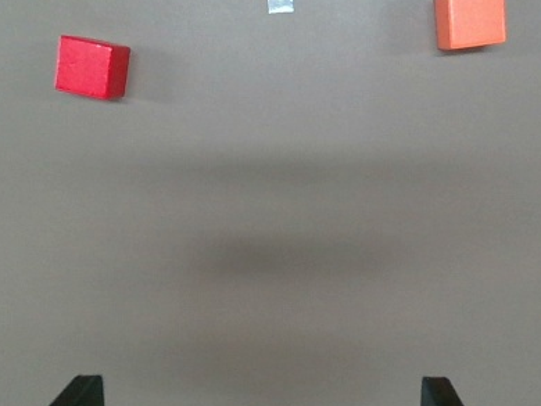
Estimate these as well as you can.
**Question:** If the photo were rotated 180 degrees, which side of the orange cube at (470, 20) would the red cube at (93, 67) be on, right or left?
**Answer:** right

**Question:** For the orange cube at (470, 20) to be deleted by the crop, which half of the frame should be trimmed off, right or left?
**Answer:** right

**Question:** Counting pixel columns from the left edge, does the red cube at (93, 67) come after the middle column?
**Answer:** no

